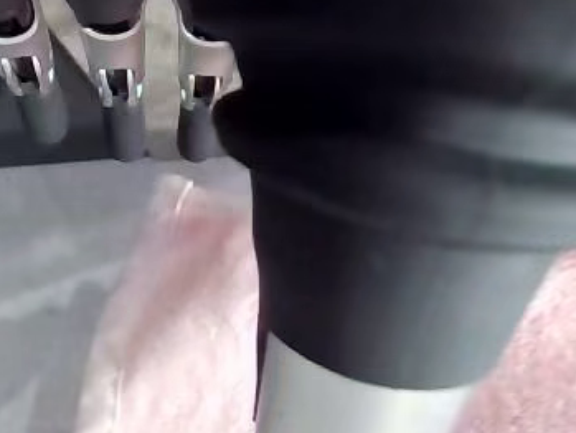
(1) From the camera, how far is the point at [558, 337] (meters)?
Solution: About 0.203 m.
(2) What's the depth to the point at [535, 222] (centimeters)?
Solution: About 5.7 cm.
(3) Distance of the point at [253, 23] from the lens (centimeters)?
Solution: About 6.1 cm.
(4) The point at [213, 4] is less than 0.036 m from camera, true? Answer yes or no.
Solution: No.
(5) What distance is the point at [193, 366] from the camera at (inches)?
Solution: About 8.7 in.
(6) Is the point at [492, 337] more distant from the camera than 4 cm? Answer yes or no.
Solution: Yes.
